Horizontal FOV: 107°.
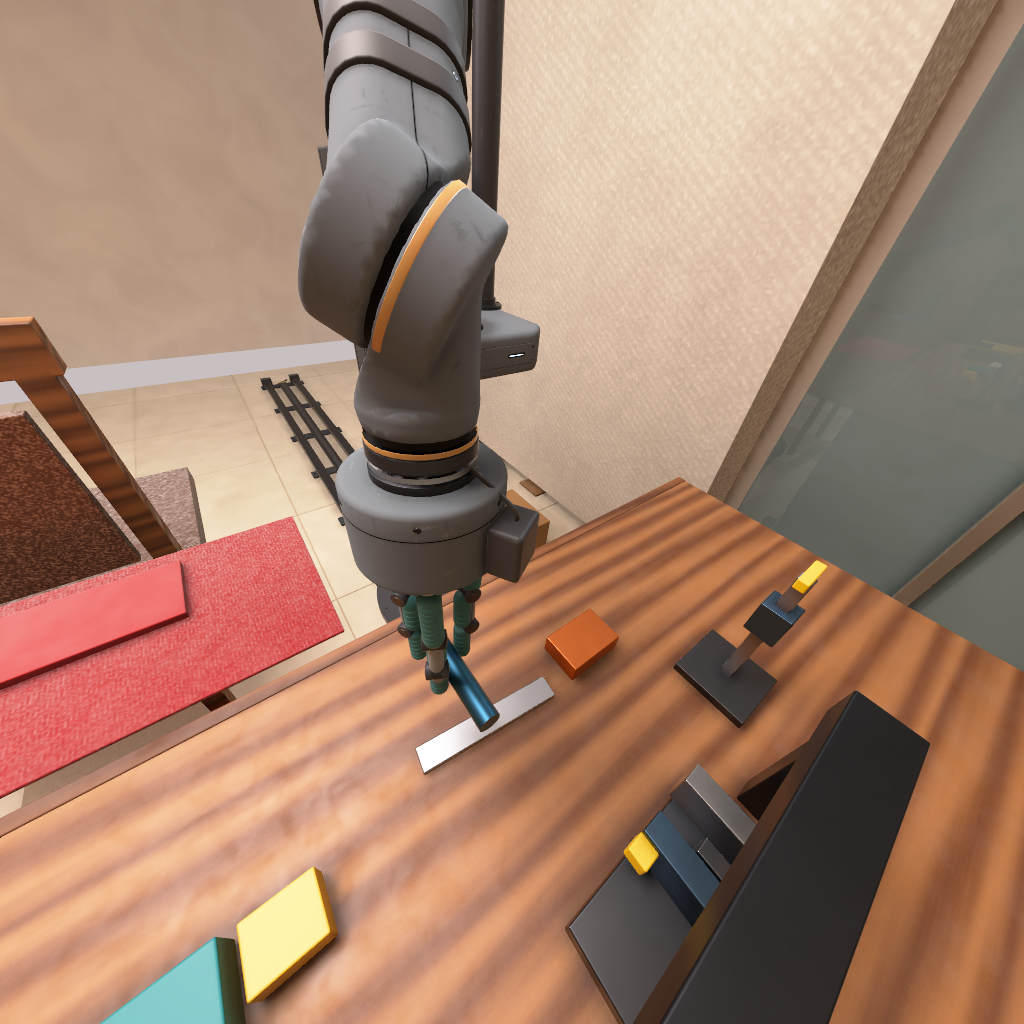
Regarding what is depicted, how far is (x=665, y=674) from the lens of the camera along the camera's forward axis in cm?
53.1

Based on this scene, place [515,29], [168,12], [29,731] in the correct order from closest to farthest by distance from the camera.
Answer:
[29,731]
[515,29]
[168,12]

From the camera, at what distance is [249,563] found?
2.016 ft

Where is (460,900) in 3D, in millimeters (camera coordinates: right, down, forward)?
(-48, 359, 344)

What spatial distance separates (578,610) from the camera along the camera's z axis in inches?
23.81

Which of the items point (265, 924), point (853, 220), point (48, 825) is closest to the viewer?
point (265, 924)

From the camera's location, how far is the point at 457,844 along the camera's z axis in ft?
1.228

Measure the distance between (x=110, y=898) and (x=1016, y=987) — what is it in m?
0.804

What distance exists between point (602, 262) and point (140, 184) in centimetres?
356.6

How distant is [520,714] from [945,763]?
21.09 inches

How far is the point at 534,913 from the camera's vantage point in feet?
1.121

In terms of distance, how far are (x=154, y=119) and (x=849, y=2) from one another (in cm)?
396.8

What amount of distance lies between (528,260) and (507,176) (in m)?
0.316

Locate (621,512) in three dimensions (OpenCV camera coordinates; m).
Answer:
(0.238, 0.001, 0.810)

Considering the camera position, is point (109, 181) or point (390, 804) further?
point (109, 181)

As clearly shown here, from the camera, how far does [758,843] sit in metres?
0.236

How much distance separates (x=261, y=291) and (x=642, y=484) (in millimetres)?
3840

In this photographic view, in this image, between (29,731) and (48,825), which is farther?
(29,731)

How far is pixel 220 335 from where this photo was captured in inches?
131.97

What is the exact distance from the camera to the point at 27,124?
2.282 m

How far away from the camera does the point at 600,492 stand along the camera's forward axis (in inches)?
66.15

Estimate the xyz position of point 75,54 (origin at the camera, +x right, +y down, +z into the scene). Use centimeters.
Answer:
(-263.8, -276.5, 225.3)

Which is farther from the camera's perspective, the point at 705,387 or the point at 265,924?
the point at 705,387
